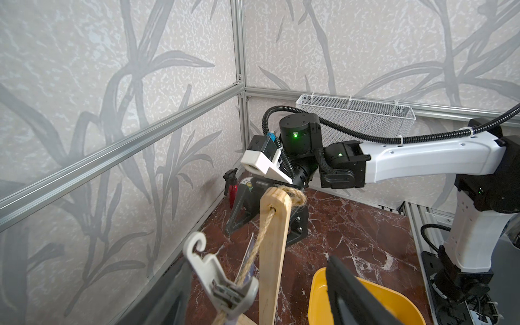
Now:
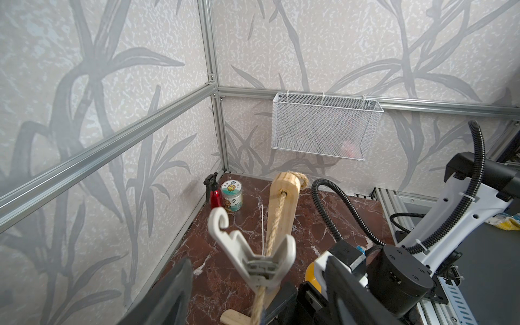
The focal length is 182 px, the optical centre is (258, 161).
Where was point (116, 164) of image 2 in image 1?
[149, 152]
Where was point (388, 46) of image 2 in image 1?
[428, 48]
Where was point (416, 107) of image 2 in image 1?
[458, 116]
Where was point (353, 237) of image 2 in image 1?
[371, 250]
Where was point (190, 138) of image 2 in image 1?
[215, 134]
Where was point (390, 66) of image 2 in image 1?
[429, 69]
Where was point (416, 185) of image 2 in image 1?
[454, 204]
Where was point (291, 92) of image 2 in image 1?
[316, 95]
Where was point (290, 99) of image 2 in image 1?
[314, 101]
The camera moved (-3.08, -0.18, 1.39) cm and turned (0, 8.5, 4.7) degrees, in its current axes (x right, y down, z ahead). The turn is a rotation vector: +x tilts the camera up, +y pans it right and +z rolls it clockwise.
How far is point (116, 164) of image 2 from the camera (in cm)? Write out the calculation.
In image 1: (149, 152)
Lens distortion: small
Corrected for the turn = (149, 152) rotated by (0, -8.5, -4.7) degrees = (108, 162)
Disparity in x = 108 − 116 = -8 px, too small to triangulate
Depth by eye ≈ 41.5 cm
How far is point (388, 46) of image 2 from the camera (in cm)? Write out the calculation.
In image 1: (428, 48)
Lens distortion: small, but non-square pixels can throw off triangulation
Depth by eye ≈ 56.3 cm
